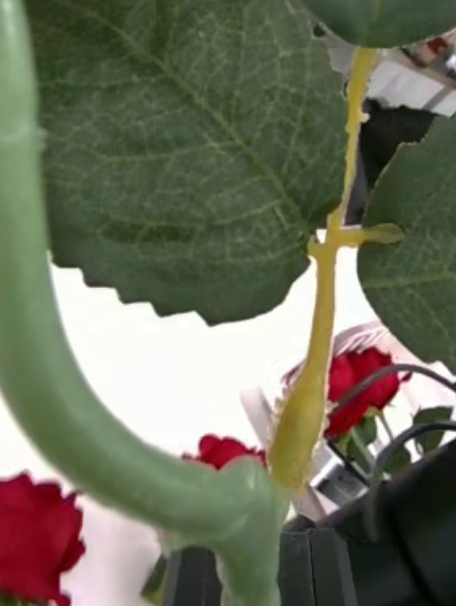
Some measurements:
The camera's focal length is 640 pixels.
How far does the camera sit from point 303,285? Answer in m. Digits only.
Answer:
0.822
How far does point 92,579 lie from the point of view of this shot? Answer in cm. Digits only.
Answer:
45.6
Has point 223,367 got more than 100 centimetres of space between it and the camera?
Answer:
no
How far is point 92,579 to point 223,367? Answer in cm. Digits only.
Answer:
24.4
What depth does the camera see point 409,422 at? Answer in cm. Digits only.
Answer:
77.9
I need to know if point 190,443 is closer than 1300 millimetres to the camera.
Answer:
yes
